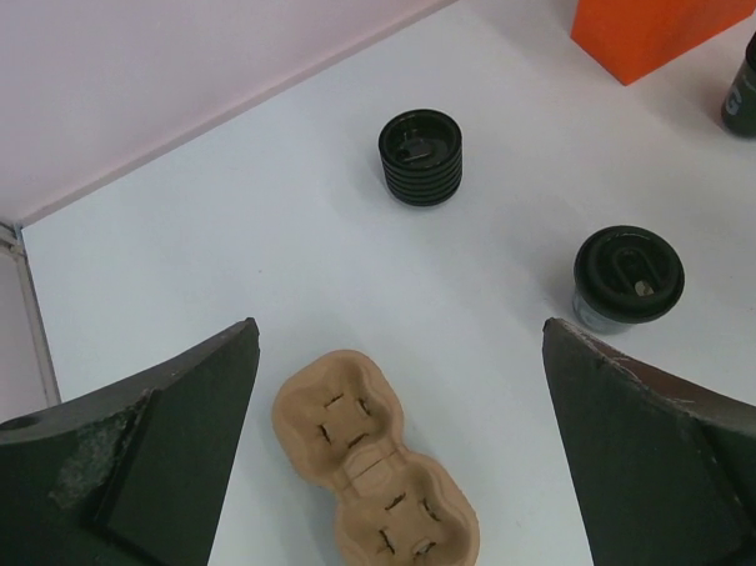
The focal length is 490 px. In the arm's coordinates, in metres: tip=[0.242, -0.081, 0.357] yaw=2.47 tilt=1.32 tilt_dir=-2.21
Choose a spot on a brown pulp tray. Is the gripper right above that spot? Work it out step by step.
Brown pulp tray: pixel (404, 515)
Going straight down, the gripper lands at: (452, 444)
Gap right in the picture ≈ -0.044 m
Gap up in the picture ≈ -0.060 m
Picture right, in the arm's axes = (cos(yaw), sin(yaw)) = (cos(2.47), sin(2.47)) = (-0.783, 0.622)
Picture up, in the arm's axes = (-sin(yaw), cos(yaw)) = (-0.622, -0.783)
Move = gap right * picture right + gap up * picture up = -0.044 * (-0.783, 0.622) + (-0.060) * (-0.622, -0.783) = (0.072, 0.020) m
New position = tip + move = (0.242, -0.081) + (0.072, 0.020) = (0.314, -0.061) m
Length of the move = sqrt(0.072^2 + 0.020^2) = 0.075 m
Lined up (within 0.02 m)? 0.075 >= 0.02, so no
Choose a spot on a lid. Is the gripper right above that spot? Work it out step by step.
Lid: pixel (629, 271)
Going straight down, the gripper lands at: (452, 444)
Gap right in the picture ≈ 0.159 m
Gap up in the picture ≈ 0.126 m
Picture right, in the arm's axes = (cos(yaw), sin(yaw)) = (cos(2.47), sin(2.47)) = (-0.783, 0.622)
Picture up, in the arm's axes = (-sin(yaw), cos(yaw)) = (-0.622, -0.783)
Move = gap right * picture right + gap up * picture up = 0.159 * (-0.783, 0.622) + 0.126 * (-0.622, -0.783) = (-0.203, 0.000) m
New position = tip + move = (0.242, -0.081) + (-0.203, 0.000) = (0.039, -0.081) m
Length of the move = sqrt((-0.203)^2 + 0.000^2) = 0.203 m
Lined up (within 0.02 m)? 0.203 >= 0.02, so no
